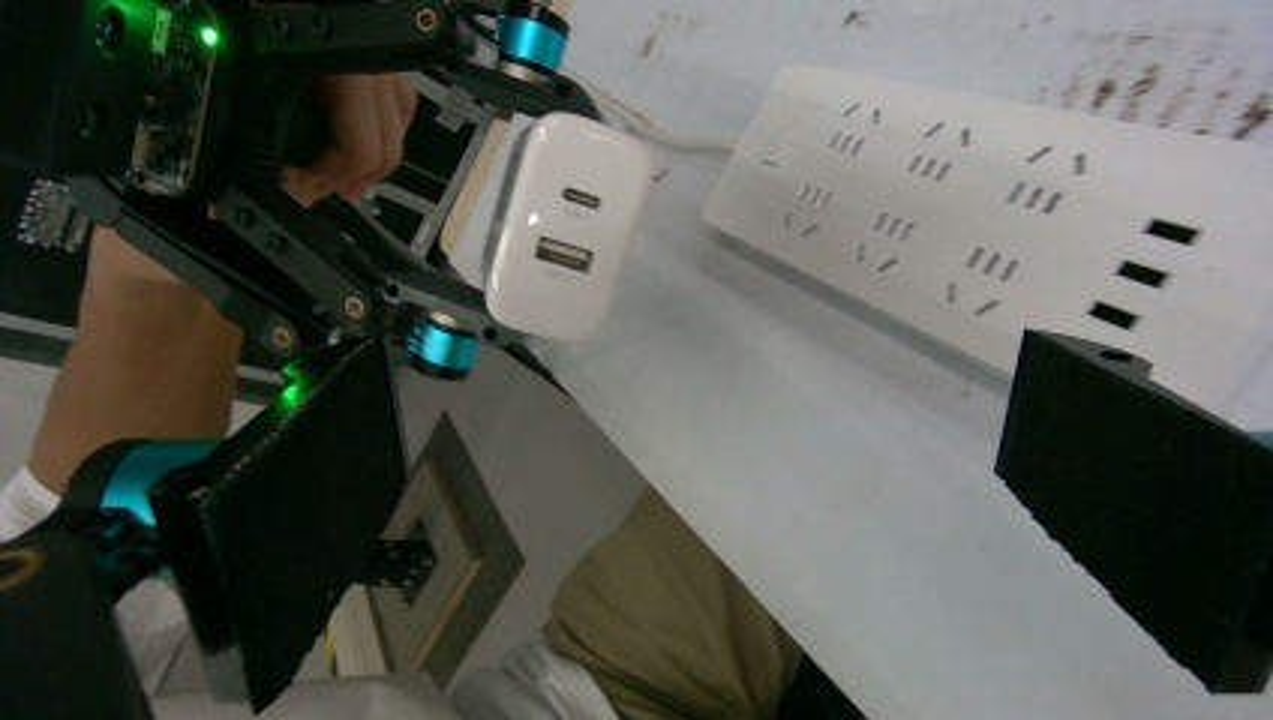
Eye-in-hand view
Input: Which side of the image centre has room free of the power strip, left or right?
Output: left
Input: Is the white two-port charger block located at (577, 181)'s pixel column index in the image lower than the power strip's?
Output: yes
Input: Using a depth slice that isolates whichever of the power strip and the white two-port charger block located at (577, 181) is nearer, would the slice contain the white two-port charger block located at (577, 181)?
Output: yes
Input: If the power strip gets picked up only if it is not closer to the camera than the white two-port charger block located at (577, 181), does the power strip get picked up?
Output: yes
